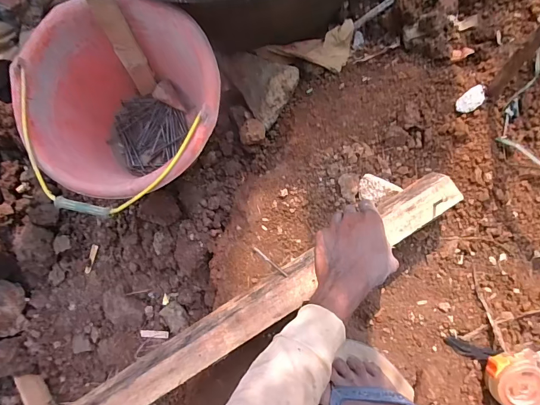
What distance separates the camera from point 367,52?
2.504 feet

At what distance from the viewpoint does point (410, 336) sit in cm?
51.8

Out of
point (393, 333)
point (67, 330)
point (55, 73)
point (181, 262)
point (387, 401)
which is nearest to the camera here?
point (387, 401)

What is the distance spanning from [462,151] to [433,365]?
1.036 ft

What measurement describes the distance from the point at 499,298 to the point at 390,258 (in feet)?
0.73

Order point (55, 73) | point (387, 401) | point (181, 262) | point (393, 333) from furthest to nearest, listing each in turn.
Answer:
point (181, 262) > point (55, 73) > point (393, 333) > point (387, 401)

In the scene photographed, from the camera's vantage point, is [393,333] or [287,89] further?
[287,89]

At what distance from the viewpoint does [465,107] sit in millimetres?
557

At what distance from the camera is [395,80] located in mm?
641

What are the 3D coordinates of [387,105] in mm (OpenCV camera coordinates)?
(191, -155, 608)

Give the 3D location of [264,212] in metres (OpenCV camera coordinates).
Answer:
(-0.008, 0.019, 0.594)

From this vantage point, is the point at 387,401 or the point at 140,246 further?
the point at 140,246

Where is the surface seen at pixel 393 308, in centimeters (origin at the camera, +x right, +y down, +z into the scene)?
(18.6, 15.9, 53.0)

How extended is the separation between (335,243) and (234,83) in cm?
40.1

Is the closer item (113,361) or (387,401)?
(387,401)

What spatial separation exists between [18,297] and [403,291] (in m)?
0.78

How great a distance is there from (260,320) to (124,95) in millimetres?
535

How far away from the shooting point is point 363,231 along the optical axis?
1.439 ft

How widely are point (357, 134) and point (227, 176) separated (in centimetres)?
25.7

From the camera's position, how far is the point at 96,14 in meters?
0.57

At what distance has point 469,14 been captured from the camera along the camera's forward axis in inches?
28.52

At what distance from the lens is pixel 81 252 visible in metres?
0.76

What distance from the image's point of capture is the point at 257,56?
27.40 inches
